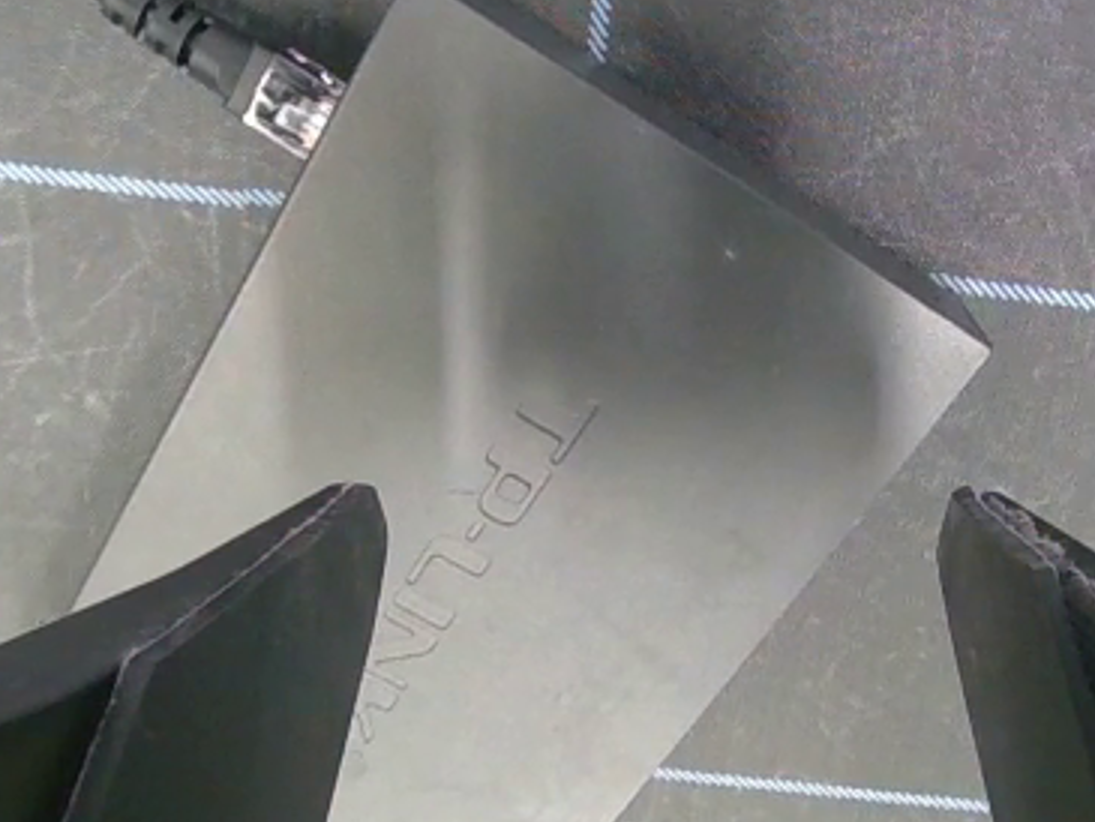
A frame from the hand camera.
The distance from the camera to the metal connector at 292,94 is 16.5 centimeters.
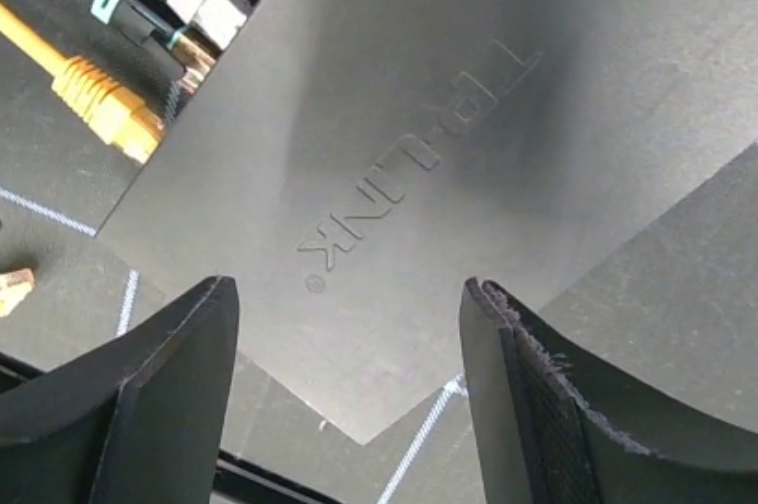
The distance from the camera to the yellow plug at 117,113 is 19.1 centimeters.
